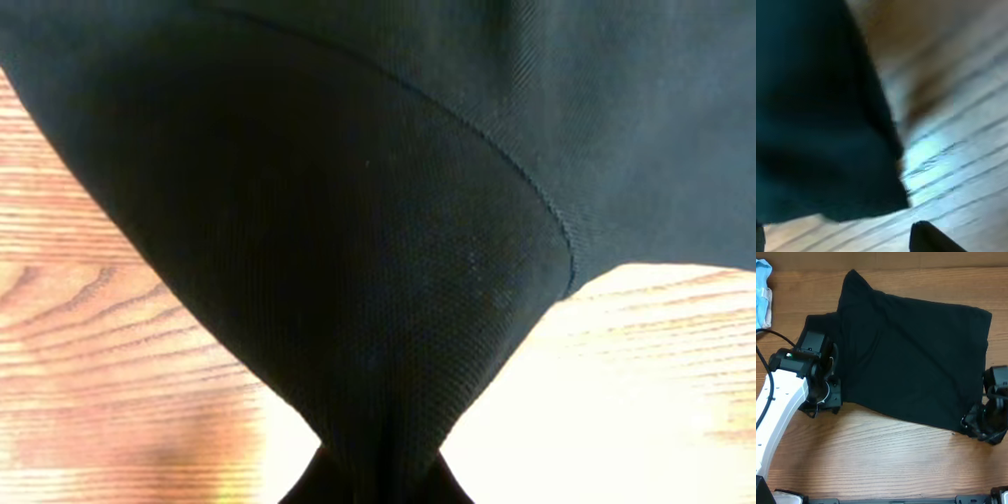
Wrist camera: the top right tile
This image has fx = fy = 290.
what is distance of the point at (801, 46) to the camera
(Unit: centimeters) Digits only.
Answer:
9.7
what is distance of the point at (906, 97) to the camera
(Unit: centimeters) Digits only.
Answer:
10.8
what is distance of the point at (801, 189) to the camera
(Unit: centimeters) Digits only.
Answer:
12.7
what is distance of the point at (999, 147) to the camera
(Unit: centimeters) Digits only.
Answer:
12.0
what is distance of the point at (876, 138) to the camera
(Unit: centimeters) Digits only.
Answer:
11.6
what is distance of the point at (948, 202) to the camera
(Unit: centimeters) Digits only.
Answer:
13.3
